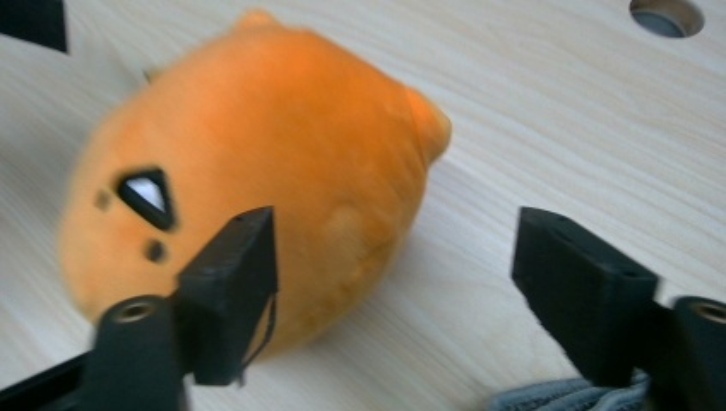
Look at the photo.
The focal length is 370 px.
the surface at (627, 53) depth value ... 0.256 metres
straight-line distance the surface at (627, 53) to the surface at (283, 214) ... 0.272 metres
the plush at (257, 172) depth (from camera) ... 0.123 metres
